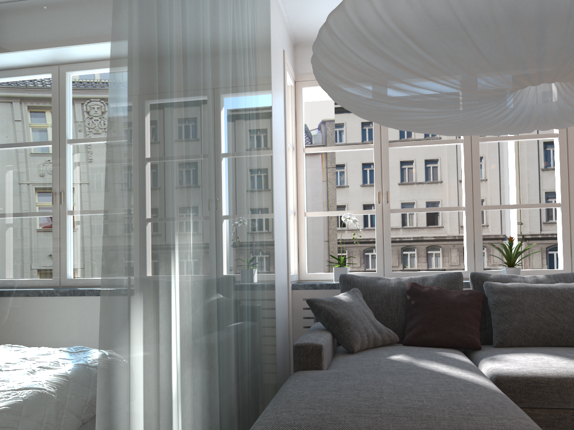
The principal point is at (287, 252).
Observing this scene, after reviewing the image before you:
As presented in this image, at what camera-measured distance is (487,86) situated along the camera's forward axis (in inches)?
55.7

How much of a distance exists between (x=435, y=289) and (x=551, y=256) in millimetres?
51347

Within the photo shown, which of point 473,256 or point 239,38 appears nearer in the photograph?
point 239,38

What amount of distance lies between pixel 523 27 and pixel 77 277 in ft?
3.77

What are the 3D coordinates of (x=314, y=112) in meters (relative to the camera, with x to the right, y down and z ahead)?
(3.43, -17.28, 61.37)

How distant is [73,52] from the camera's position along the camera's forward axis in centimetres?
105

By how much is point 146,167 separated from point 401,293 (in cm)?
226

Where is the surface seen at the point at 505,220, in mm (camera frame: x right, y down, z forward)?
(23239, -3342, 52762)

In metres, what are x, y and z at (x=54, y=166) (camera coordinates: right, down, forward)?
(-0.46, -0.17, 0.98)

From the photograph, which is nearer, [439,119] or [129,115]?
[129,115]

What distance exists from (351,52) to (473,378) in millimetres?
1510

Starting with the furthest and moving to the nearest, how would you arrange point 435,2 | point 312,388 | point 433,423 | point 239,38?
point 239,38, point 312,388, point 433,423, point 435,2

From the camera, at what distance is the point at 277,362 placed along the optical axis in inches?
123

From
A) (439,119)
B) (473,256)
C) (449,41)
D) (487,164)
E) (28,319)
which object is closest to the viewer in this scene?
(28,319)

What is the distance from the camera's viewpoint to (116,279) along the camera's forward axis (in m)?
1.21

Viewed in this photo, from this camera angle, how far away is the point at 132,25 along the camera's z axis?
1316 mm

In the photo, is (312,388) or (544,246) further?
(544,246)

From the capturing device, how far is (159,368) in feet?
4.70

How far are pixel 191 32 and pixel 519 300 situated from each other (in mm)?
2407

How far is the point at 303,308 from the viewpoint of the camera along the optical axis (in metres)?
3.84

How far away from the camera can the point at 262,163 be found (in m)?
2.85

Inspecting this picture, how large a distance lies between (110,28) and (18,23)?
346 mm

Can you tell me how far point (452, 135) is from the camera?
6.65ft
